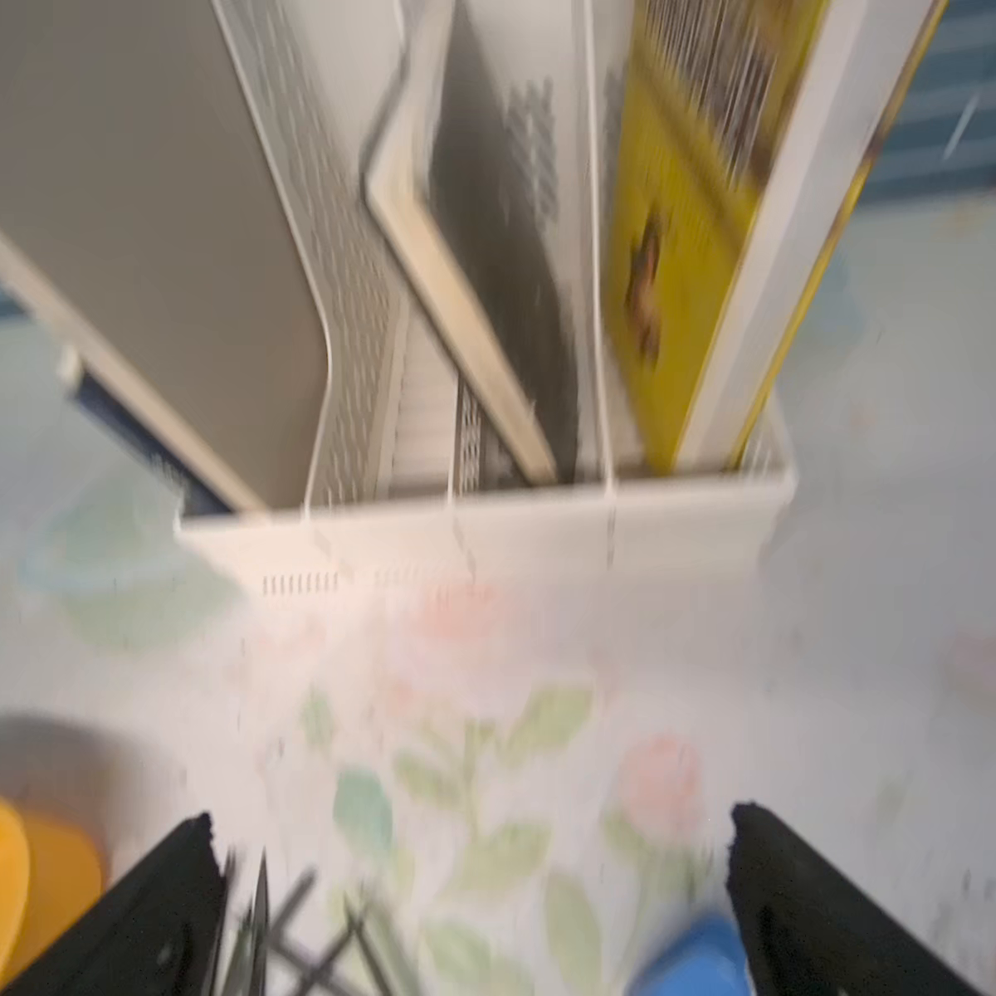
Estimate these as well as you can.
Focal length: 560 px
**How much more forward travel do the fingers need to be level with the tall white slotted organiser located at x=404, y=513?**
0.200m.

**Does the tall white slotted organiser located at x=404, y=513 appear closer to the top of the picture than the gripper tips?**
Yes.

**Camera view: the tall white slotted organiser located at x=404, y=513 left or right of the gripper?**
Left.

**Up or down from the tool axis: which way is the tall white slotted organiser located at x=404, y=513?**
Down.

